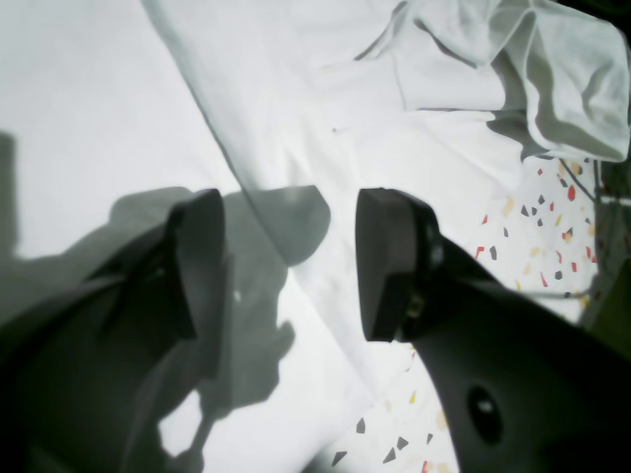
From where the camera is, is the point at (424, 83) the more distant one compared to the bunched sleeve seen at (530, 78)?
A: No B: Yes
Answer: A
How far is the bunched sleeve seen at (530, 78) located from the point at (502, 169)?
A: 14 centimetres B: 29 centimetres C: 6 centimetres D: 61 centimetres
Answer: C
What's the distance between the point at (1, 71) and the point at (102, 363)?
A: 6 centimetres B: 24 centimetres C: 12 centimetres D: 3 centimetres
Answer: C
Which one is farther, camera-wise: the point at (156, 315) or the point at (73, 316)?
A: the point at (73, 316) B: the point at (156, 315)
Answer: B
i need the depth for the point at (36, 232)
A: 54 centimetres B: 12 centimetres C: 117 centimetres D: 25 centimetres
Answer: B
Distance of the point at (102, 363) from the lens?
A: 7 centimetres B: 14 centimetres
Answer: A
